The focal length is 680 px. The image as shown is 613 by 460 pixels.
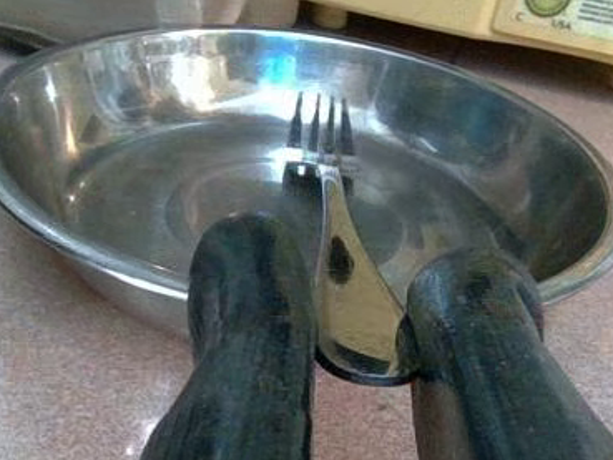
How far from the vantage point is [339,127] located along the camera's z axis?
0.225 metres

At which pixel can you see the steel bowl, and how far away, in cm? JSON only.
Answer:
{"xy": [110, 135], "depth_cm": 20.1}

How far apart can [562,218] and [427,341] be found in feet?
0.385

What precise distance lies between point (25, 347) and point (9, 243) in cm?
4.0

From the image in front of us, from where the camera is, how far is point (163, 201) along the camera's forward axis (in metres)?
0.194

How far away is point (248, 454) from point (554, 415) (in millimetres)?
29

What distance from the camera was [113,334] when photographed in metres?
0.149

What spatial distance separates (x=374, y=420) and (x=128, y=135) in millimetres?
118

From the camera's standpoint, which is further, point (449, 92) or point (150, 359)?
point (449, 92)

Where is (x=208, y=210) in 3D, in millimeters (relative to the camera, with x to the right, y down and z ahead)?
(-29, -6, 199)

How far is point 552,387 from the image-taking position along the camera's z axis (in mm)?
67

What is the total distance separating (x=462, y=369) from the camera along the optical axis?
72 mm

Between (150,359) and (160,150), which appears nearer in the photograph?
(150,359)

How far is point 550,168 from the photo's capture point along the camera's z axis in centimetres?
19.4

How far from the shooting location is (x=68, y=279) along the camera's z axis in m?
0.163

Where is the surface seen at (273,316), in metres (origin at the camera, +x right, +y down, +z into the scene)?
(-0.004, 0.010, 0.077)

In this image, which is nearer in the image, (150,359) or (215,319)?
(215,319)

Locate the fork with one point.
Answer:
[334,223]

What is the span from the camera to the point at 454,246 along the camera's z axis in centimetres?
19.8
